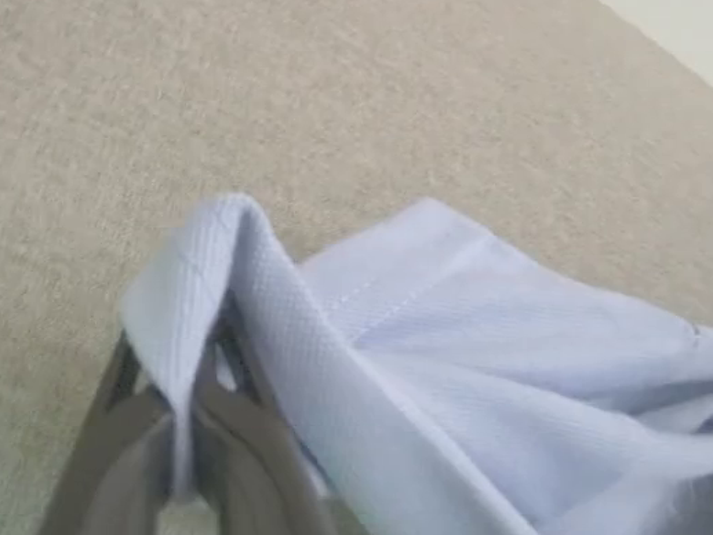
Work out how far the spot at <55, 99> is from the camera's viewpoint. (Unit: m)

0.177 meters.

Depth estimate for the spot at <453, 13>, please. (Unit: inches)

12.7 inches.

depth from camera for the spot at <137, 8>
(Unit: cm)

20.8 centimeters.

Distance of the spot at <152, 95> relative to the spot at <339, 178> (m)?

0.067 meters.

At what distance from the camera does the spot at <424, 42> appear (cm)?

29.5 centimeters.

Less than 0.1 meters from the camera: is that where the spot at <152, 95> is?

No.

